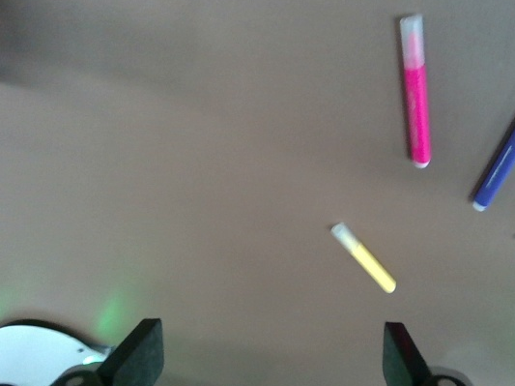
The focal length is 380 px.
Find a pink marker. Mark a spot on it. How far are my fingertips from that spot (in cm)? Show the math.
Where the fingertips would meet: pixel (272, 344), depth ≈ 16.4 cm
Pink marker: pixel (416, 92), depth ≈ 30.1 cm
Ahead = object depth - fingertip depth = 30.1 - 16.4 = 13.7 cm
Right of the fingertips ≈ 10.8 cm
Down from the fingertips ≈ -15.1 cm
Straight-line distance = √(ahead² + right² + down²) = √(13.7² + 10.8² + (-15.1)²) = 23.1 cm
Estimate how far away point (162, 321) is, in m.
0.539
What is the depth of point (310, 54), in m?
0.291
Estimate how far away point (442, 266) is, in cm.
45.8
